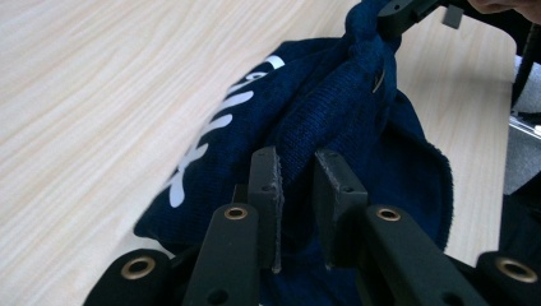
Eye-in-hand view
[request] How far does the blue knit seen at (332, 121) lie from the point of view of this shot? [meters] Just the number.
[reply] 0.117
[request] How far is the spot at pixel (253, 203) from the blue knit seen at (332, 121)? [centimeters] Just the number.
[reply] 5.6
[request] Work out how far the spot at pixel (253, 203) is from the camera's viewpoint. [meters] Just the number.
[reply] 0.079
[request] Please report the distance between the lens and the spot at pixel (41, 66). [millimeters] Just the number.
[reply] 248
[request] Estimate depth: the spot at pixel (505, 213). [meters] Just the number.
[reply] 0.343
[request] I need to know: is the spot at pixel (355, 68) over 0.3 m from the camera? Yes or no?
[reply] No
